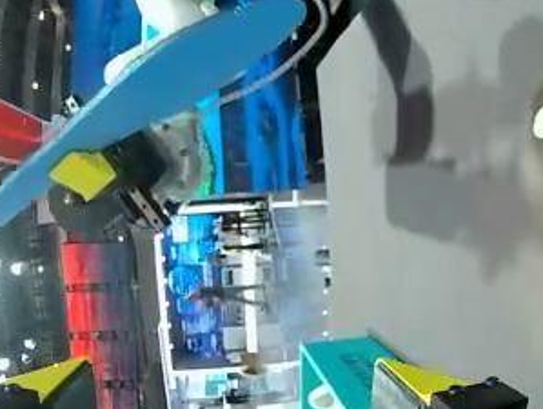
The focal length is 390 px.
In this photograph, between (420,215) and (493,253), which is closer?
(493,253)

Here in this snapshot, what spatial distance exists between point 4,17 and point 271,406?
8.07 meters

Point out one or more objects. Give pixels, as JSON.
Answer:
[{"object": "insole", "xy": [135, 102]}]

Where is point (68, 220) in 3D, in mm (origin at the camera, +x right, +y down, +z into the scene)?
(-170, 12, 290)

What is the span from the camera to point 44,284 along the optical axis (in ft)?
21.04

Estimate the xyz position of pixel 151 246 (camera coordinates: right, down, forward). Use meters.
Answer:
(-2.245, 0.773, 6.946)

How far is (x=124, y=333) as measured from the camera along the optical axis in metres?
6.62

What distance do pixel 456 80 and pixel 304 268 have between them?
13.424ft

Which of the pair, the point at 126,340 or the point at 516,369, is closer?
the point at 516,369

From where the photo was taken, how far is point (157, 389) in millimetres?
6581

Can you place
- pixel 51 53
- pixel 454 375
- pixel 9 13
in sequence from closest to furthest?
pixel 454 375 < pixel 9 13 < pixel 51 53

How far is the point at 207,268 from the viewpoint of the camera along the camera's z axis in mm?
7084

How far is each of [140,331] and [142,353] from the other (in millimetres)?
437

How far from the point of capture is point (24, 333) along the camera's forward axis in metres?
5.75

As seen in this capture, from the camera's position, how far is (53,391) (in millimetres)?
77

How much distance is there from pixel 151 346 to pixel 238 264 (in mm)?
2311

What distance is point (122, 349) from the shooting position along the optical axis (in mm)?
6564

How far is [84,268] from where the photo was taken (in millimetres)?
6642
